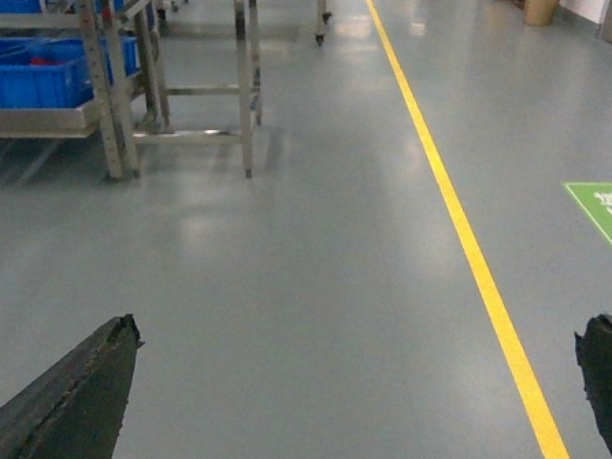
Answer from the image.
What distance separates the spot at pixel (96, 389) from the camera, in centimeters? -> 8.3 cm.
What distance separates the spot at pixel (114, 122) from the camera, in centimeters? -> 213.4 cm.
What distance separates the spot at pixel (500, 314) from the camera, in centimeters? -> 159.5 cm.
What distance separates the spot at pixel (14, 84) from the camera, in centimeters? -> 191.5 cm.
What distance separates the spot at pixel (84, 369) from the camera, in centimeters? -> 8.2 cm.
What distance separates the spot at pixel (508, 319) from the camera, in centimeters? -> 157.8 cm.
